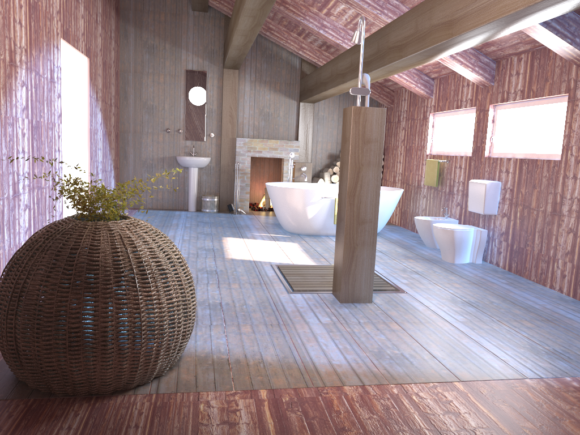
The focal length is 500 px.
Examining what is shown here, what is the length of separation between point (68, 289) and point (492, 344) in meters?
2.48

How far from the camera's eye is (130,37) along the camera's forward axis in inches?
329

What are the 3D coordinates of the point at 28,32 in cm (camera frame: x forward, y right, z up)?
(413, -215, 152)

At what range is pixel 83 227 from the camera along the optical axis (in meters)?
2.35

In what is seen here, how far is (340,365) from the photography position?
8.94ft

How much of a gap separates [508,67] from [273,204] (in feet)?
10.8

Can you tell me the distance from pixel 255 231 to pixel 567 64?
415cm

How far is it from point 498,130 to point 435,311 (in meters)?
2.81

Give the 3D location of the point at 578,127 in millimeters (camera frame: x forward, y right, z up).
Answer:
(4286, 2457, 771)

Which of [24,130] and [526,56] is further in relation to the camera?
[526,56]

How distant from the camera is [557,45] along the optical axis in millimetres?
4117

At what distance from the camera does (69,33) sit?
17.6 feet

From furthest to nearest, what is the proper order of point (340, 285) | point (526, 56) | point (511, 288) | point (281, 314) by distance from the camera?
point (526, 56) → point (511, 288) → point (340, 285) → point (281, 314)

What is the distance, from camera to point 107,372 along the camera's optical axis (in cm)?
220

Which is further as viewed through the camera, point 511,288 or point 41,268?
point 511,288

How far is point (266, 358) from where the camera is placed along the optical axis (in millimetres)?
2766

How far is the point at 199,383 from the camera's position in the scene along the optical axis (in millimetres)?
2439

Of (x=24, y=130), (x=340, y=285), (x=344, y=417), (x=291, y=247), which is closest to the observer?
(x=344, y=417)

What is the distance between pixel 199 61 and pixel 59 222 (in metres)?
6.77

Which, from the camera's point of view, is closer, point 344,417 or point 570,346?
point 344,417

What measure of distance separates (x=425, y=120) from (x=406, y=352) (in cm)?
504

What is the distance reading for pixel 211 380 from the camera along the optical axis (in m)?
2.47

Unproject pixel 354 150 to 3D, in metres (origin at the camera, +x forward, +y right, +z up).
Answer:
(3.68, 0.48, 0.49)
